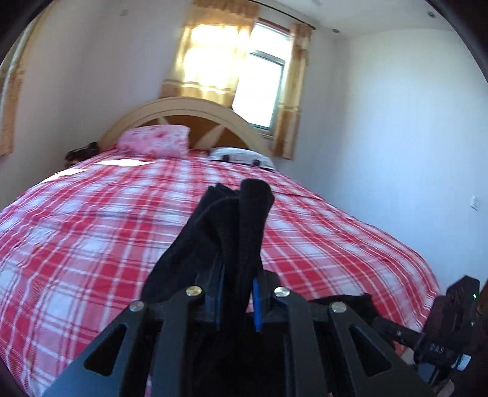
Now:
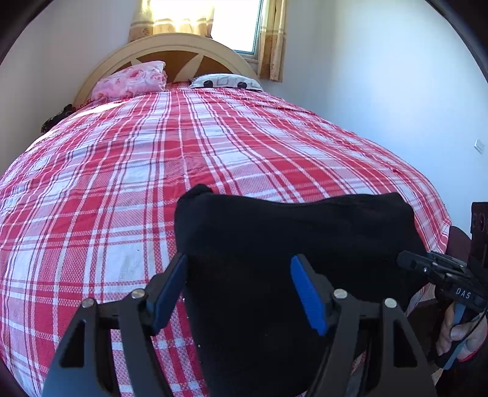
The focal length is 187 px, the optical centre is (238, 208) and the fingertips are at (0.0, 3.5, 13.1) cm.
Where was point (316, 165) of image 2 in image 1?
[311, 265]
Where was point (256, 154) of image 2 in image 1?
[264, 254]
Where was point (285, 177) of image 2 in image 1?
[285, 278]
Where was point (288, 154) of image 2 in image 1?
[290, 254]
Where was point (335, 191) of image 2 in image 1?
[322, 289]
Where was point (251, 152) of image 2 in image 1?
[262, 251]
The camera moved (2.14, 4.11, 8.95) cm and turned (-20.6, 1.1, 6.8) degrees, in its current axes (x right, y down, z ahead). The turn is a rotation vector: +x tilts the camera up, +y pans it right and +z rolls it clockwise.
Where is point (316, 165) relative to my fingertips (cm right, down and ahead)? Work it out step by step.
Same point in image 1: (311, 265)
Lens distortion: too large to triangulate
Estimated depth ~ 28.8 cm
Right of the camera ~ 12.9 cm
Down from the camera ~ -7.2 cm
Offset = (right, down, depth) - fingertips = (12.9, -7.2, 28.8) - (0.0, 3.5, 13.1) = (12.9, -10.7, 15.7) cm
Between the fingers? no
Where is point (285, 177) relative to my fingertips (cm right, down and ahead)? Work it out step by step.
Same point in image 1: (285, 278)
Lens distortion: too large to triangulate
Estimated depth ~ 25.0 cm
Right of the camera ~ 6.5 cm
Down from the camera ~ -4.2 cm
Offset = (right, down, depth) - fingertips = (6.5, -4.2, 25.0) - (0.0, 3.5, 13.1) = (6.5, -7.7, 11.9) cm
Between the fingers? no
